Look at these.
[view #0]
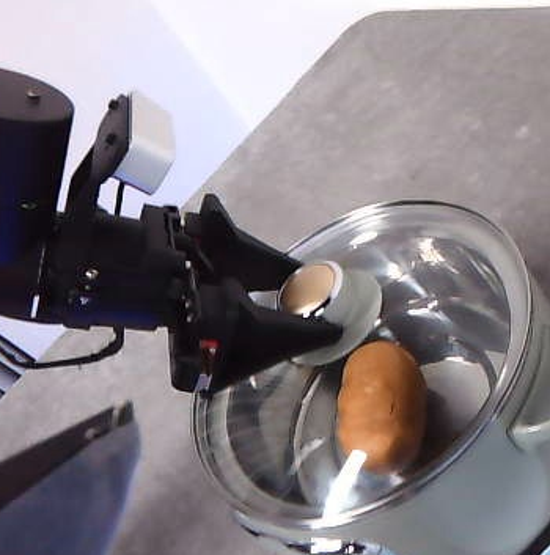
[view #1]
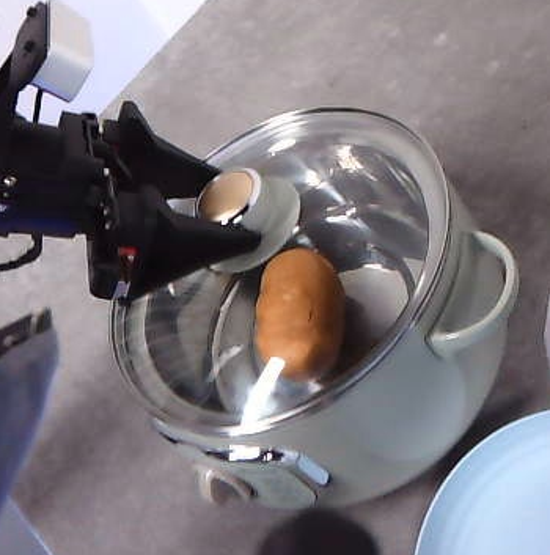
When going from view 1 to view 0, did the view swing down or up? Up
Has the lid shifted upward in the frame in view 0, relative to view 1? No
